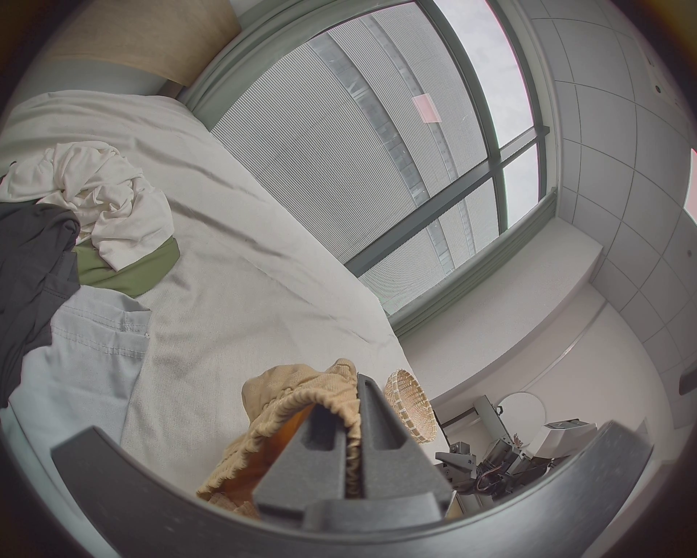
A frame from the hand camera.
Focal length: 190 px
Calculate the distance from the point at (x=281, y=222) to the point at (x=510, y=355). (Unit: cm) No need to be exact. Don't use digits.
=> Two hundred fifty-two centimetres.
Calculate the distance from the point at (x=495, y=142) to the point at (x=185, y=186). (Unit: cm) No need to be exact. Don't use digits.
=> Two hundred seven centimetres.
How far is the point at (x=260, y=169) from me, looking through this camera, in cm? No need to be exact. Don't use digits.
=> Ninety-five centimetres.
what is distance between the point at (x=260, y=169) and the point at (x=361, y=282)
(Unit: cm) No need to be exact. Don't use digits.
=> One hundred six centimetres.
